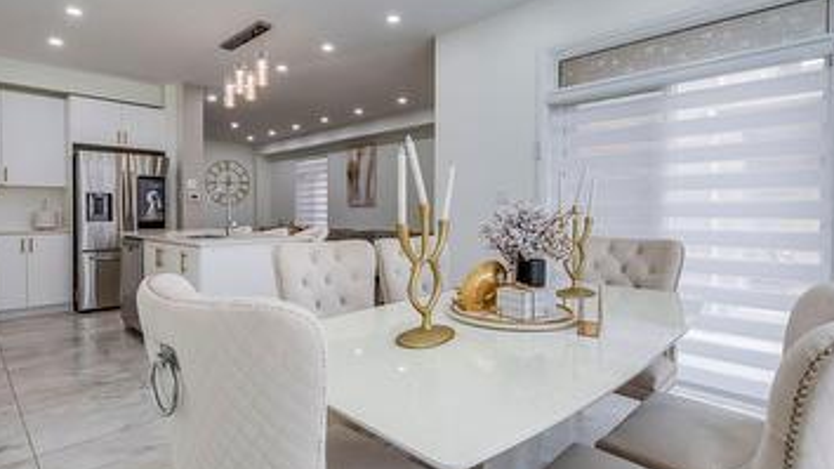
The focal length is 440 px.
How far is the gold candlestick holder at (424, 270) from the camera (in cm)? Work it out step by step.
Opposite edges: (424, 208), (419, 349)
Actual size ≈ 37.5 cm
Apparent size = sqrt((424 - 419)^2 + (349 - 208)^2) = 141 px
Distance = focal length * actual size / apparent size = 440 * 37.5 / 141 = 117.0 cm
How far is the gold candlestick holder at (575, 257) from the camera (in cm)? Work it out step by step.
Opposite edges: (576, 203), (575, 298)
Actual size ≈ 34.2 cm
Apparent size = sqrt((576 - 575)^2 + (298 - 203)^2) = 95 px
Distance = focal length * actual size / apparent size = 440 * 34.2 / 95 = 158.4 cm
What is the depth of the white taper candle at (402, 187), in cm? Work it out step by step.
Opposite edges: (402, 148), (402, 227)
Actual size ≈ 21.4 cm
Apparent size = 227 - 148 = 79 px
Distance = focal length * actual size / apparent size = 440 * 21.4 / 79 = 119.2 cm
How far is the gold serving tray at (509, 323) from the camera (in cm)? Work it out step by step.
Opposite edges: (449, 316), (573, 320)
Actual size ≈ 36.8 cm
Apparent size = sqrt((573 - 449)^2 + (320 - 316)^2) = 124 px
Distance = focal length * actual size / apparent size = 440 * 36.8 / 124 = 130.6 cm
